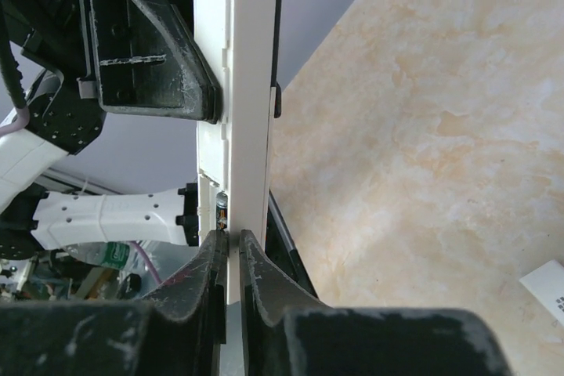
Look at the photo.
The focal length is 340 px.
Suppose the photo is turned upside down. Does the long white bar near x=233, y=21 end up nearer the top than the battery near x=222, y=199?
no

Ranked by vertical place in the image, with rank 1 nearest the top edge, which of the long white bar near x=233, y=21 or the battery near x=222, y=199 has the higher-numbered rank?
the battery

